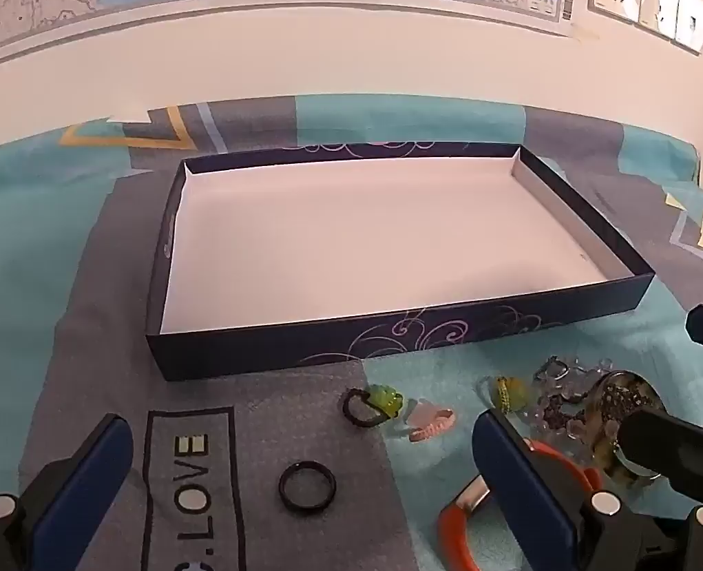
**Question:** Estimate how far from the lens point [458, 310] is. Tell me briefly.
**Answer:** Maybe 19.5 cm.

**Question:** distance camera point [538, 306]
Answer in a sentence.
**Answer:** It's about 20.9 cm away.

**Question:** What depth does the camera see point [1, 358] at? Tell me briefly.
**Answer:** Approximately 17.7 cm.

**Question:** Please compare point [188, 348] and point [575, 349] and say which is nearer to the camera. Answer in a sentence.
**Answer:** That's point [188, 348].

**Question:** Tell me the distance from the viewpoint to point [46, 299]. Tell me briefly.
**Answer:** Around 21.6 cm.

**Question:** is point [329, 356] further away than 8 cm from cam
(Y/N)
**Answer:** Y

